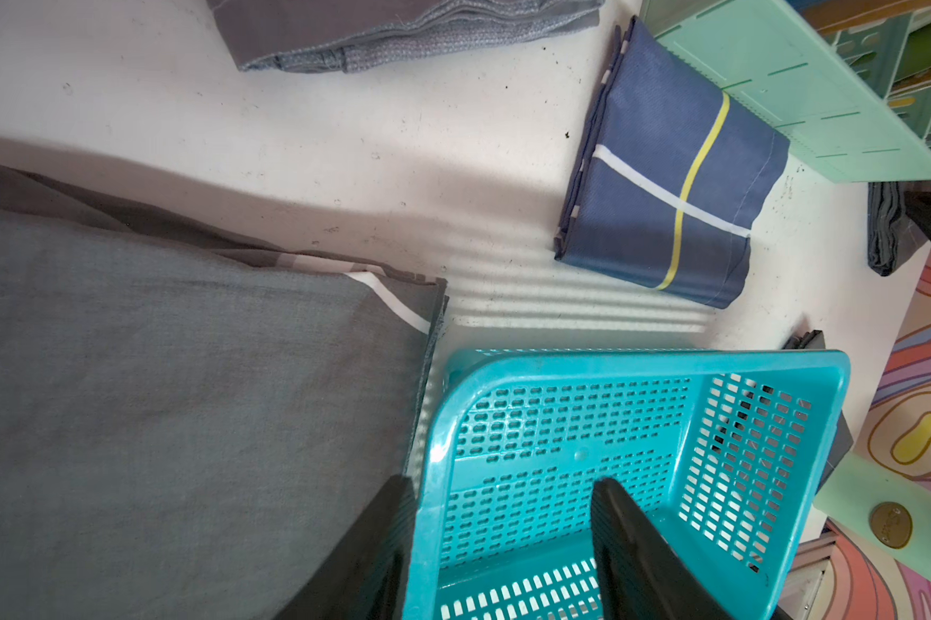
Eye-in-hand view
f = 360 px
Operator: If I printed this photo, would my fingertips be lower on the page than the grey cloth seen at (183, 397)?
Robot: yep
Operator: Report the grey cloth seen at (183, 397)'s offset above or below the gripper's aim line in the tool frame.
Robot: down 0.029 m
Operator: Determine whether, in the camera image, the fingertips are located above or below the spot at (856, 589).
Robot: above
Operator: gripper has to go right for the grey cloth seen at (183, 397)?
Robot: nope
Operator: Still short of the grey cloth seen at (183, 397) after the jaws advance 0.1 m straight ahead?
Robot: nope
